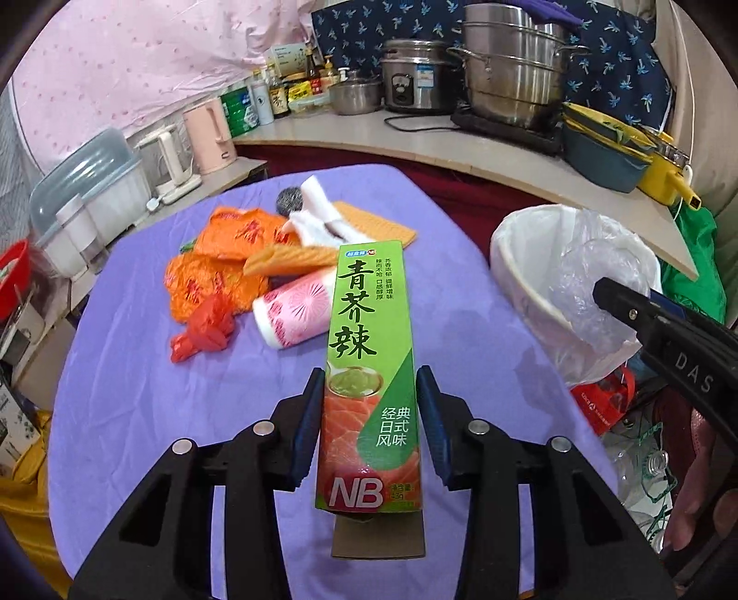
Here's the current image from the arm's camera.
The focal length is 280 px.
**Estimate depth: point (x=278, y=360).**
25.2 cm

**Guess how far the purple tablecloth at (x=139, y=416) is from the lens.**
20.6 cm

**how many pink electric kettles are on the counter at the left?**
one

**Which would the camera see as farther away: point (x=295, y=338) or point (x=296, y=202)?**
point (x=296, y=202)

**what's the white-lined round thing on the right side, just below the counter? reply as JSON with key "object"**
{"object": "trash bin"}

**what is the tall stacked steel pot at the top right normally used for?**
steaming food

